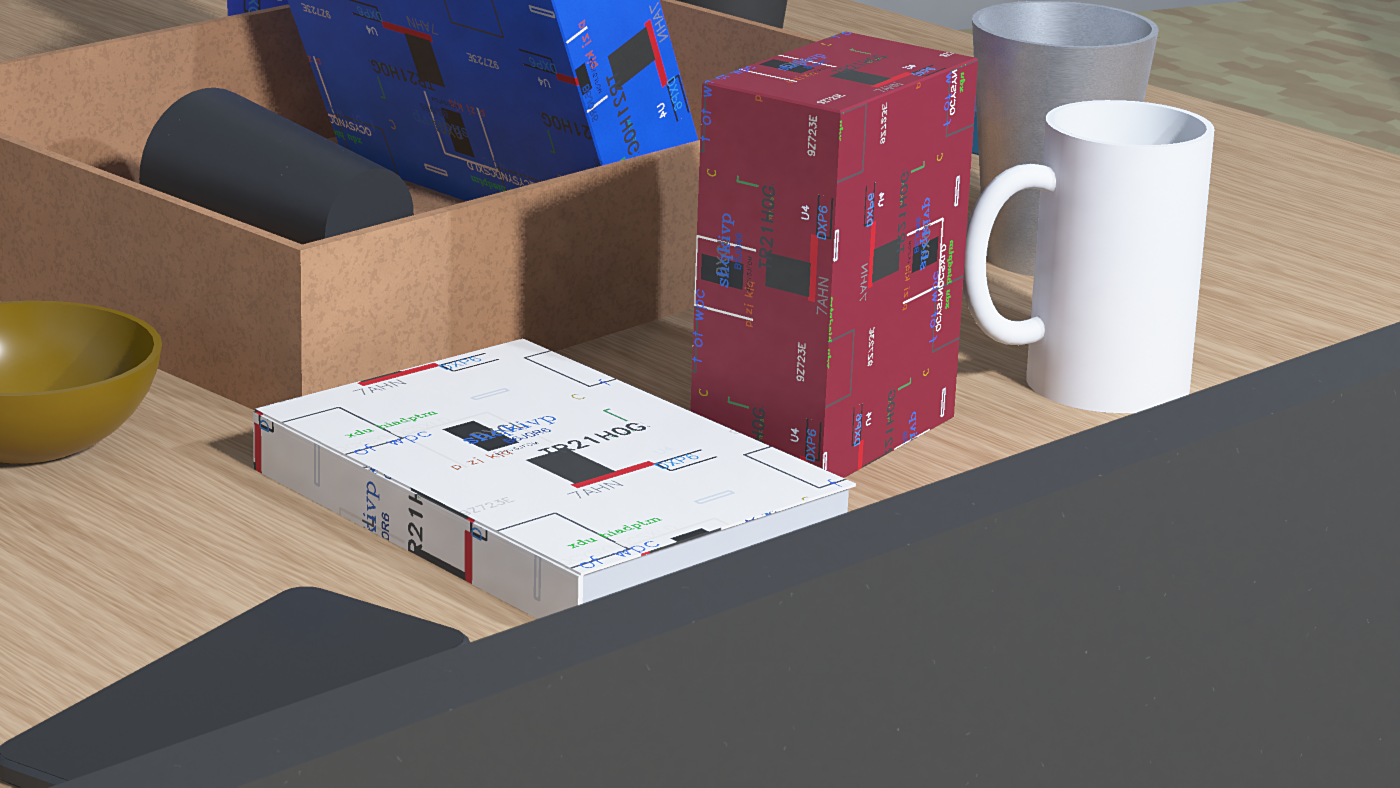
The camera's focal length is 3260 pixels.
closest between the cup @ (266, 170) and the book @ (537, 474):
the book
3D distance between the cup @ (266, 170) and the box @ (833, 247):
1.0 ft
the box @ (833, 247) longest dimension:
0.6 ft
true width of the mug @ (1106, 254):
0.3 ft
